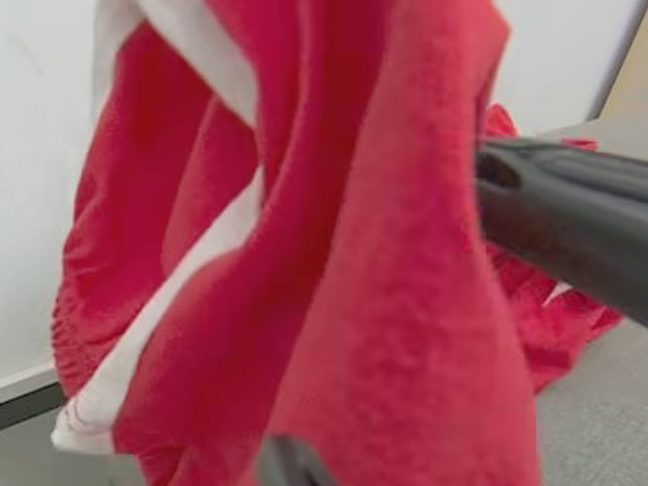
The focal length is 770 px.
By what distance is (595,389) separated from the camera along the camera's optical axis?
523 mm

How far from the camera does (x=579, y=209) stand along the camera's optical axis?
180 mm

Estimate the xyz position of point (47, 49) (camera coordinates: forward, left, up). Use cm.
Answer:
(69.1, 24.2, 17.7)

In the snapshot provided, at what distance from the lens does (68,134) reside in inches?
29.21

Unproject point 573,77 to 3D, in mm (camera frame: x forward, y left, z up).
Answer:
(1558, -403, 268)

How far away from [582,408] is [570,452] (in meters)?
0.035

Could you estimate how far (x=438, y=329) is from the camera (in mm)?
107

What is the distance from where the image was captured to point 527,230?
185 millimetres

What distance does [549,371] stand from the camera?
1.665 ft

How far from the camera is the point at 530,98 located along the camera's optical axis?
1.474 m

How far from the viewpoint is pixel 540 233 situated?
0.603ft

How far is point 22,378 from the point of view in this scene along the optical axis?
32.11 inches

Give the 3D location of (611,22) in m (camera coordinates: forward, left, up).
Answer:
(1.581, -0.463, 0.359)
